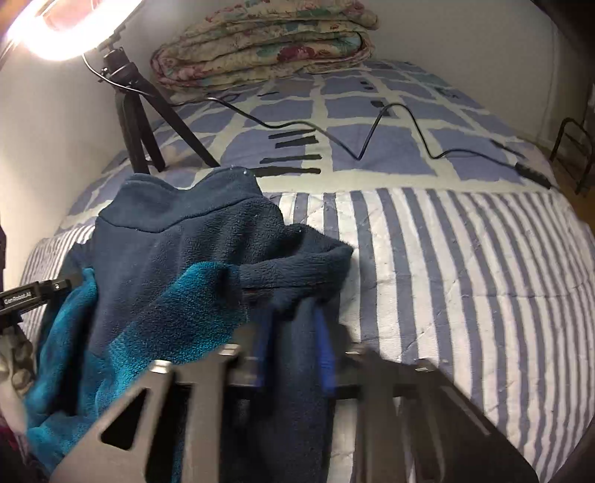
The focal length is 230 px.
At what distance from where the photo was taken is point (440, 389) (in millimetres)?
52

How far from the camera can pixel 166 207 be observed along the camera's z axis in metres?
0.17

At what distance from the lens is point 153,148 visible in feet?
0.78

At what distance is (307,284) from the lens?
110mm

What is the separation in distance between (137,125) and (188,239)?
0.16 m

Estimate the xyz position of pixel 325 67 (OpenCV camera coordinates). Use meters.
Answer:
(0.099, -0.547, 0.522)

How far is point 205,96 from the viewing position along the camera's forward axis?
0.58 meters

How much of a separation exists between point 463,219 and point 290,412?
16.9cm

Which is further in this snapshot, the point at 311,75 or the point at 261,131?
the point at 311,75

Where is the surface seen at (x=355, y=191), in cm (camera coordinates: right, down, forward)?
(4.9, -4.5, 17.1)

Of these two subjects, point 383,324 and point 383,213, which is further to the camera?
point 383,213

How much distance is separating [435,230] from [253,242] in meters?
0.12

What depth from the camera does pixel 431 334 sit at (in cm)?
9.8

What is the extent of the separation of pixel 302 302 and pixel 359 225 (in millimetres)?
70

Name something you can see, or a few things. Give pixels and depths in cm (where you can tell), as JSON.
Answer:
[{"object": "checked blanket", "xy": [372, 112], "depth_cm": 29.7}, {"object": "folded floral quilt", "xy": [268, 45]}, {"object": "black cable", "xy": [368, 138]}, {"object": "black tripod", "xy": [138, 123]}]

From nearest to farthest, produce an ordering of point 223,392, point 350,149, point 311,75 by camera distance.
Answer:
point 223,392 < point 350,149 < point 311,75

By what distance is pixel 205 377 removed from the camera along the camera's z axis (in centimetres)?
6.0

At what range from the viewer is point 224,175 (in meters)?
0.17
